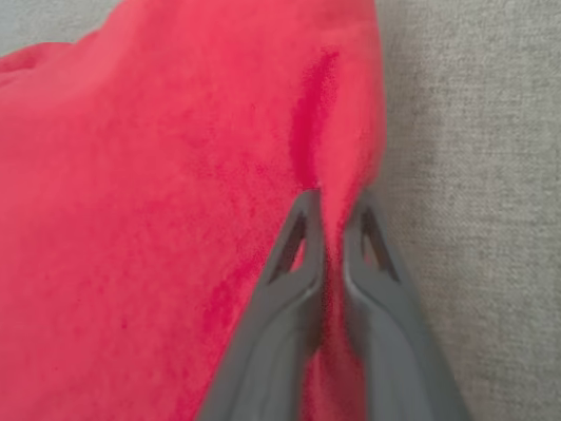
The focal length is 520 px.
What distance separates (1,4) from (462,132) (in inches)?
11.66

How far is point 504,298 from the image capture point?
0.108m

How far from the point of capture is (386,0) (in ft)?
0.530

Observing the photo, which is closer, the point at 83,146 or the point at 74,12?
the point at 83,146

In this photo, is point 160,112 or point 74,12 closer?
point 160,112

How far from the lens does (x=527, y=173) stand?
11.6 centimetres

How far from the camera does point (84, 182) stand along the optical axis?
0.481 feet

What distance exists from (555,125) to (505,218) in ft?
0.088

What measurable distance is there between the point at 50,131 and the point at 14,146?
0.014 meters

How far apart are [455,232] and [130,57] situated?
3.84 inches

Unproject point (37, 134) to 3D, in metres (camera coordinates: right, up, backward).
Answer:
(-0.069, 0.022, -0.158)

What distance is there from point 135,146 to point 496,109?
0.095 m

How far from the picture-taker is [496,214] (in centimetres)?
11.6

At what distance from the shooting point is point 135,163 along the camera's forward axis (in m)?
0.141

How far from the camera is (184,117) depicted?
13.7 centimetres

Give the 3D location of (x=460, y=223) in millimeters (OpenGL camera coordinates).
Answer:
(43, -3, -120)

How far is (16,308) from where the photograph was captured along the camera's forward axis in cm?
14.4

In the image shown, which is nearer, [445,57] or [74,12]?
[445,57]

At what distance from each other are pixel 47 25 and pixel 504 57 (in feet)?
0.752

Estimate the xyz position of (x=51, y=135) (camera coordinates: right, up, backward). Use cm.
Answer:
(-6.4, 2.1, -15.5)

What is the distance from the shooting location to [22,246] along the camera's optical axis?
0.150m
